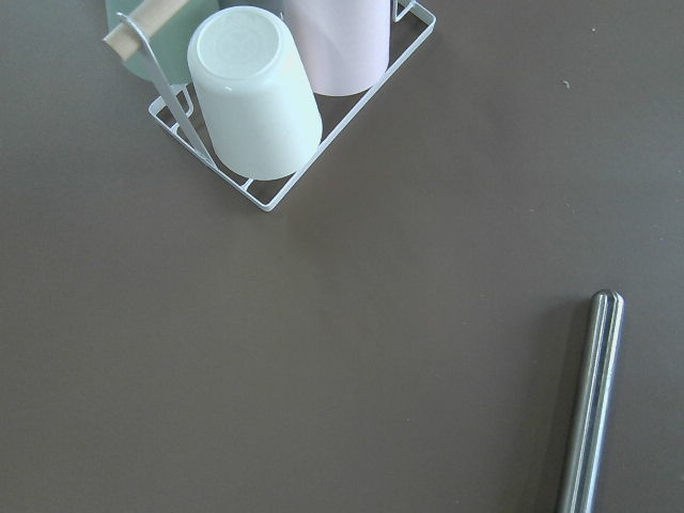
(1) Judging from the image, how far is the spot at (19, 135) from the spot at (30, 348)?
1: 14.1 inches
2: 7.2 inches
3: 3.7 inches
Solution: 2
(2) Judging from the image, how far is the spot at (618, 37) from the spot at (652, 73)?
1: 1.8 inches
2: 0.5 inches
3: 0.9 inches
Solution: 1
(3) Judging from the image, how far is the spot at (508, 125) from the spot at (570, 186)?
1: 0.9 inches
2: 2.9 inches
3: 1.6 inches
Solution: 2
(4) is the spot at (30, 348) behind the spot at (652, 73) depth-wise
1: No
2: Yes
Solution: 1
